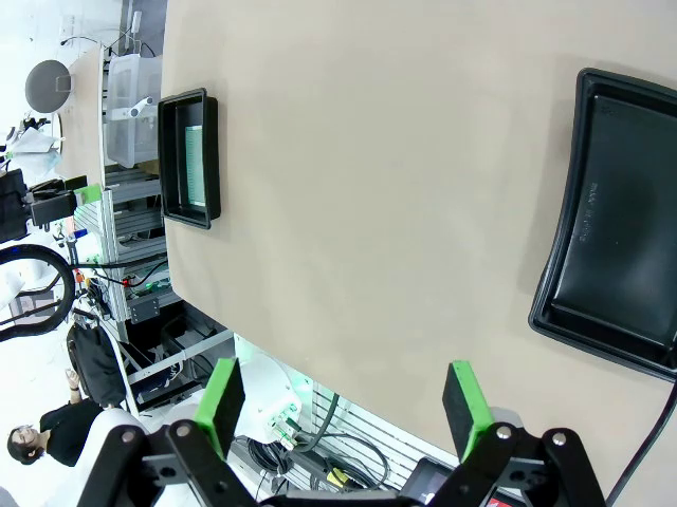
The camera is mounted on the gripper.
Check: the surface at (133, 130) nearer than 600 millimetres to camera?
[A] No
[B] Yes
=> [A] No
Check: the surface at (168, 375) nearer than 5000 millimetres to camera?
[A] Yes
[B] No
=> [A] Yes
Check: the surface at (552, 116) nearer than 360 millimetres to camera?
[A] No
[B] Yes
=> [B] Yes
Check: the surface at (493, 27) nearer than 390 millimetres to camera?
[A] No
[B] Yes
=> [B] Yes
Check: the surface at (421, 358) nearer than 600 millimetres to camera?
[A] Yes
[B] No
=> [A] Yes
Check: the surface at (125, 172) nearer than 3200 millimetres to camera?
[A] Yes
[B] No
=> [A] Yes
